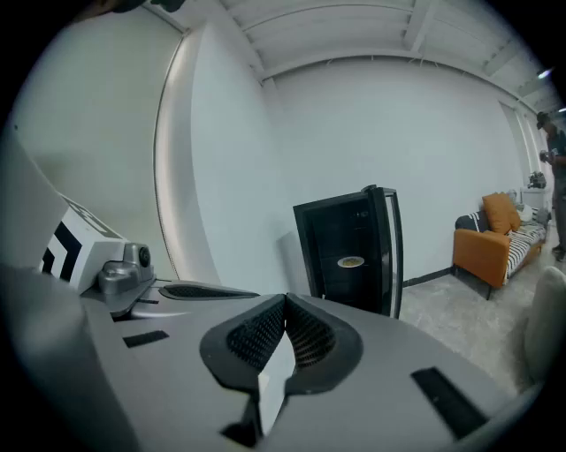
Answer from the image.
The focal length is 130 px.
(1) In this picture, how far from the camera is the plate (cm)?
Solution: 73.2 centimetres
